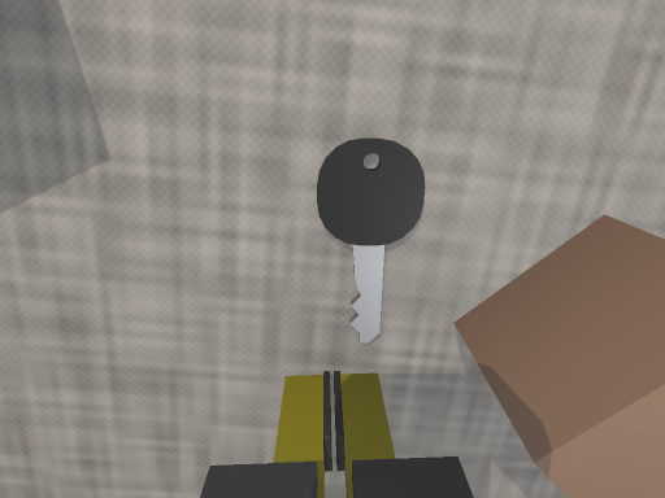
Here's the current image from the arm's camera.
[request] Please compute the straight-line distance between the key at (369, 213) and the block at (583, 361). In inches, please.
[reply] About 2.0in, straight-line.
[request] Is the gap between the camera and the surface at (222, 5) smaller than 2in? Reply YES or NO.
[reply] NO
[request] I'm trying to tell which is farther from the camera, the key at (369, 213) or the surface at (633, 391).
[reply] The key at (369, 213) is more distant.
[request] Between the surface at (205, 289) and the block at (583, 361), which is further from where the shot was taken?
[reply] It's the surface at (205, 289).
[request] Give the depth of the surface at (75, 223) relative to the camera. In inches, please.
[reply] 3.9in.
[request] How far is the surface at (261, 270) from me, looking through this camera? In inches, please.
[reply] Around 4.1in.
